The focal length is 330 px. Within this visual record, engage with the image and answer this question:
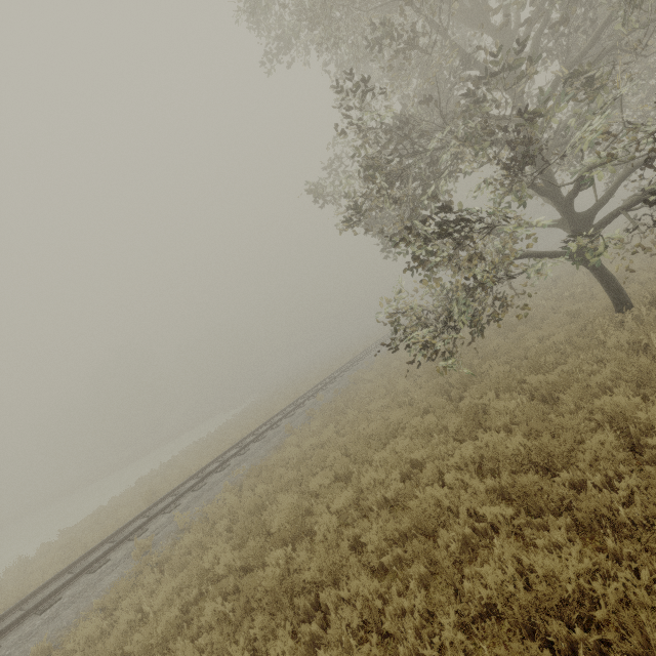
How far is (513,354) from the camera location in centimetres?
1091

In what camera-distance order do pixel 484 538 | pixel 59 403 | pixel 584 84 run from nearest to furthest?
pixel 484 538 < pixel 584 84 < pixel 59 403

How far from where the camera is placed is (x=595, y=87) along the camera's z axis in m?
6.34

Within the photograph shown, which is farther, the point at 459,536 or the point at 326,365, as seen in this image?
the point at 326,365

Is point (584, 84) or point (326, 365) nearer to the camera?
point (584, 84)

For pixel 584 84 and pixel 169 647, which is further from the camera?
pixel 584 84

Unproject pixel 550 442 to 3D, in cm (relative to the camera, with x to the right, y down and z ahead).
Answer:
(359, 184, 529)

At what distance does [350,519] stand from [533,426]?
4.07 m

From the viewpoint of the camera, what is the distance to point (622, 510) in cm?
385

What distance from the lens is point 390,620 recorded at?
411 cm

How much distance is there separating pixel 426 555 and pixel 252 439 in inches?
478

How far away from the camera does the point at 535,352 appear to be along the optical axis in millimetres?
9781

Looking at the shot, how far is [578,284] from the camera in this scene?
48.7 feet

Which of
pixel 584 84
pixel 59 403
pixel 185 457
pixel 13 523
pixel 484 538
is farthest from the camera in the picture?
pixel 59 403

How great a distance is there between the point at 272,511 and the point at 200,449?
54.9ft

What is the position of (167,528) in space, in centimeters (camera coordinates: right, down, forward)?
(-515, 643, 1052)

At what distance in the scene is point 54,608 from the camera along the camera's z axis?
27.5 feet

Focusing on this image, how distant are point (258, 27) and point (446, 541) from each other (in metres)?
16.3
